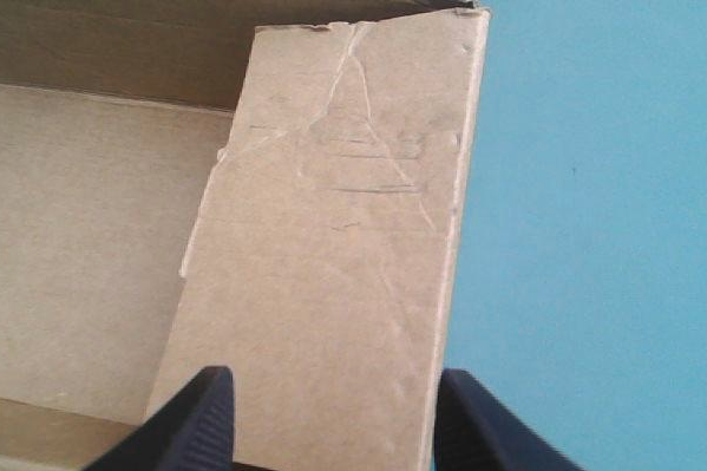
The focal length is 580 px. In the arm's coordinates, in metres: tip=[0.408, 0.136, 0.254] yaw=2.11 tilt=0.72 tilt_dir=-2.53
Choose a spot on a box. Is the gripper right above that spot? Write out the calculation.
Box: at (110, 277)
Where the gripper would land: (341, 427)
Gap right in the picture ~ -0.127 m
Gap up in the picture ~ 0.082 m
Picture right, in the arm's axes = (cos(yaw), sin(yaw)) = (cos(2.11), sin(2.11)) = (-0.513, 0.858)
Picture up, in the arm's axes = (-sin(yaw), cos(yaw)) = (-0.858, -0.513)
Move = gap right * picture right + gap up * picture up = -0.127 * (-0.513, 0.858) + 0.082 * (-0.858, -0.513) = (-0.005, -0.151) m
Target = tip + move = (0.408, 0.136) + (-0.005, -0.151) = (0.403, -0.015) m
Length of the move = sqrt((-0.005)**2 + (-0.151)**2) = 0.151 m
Lined up (within 0.02 m)? 0.151 >= 0.02, so no
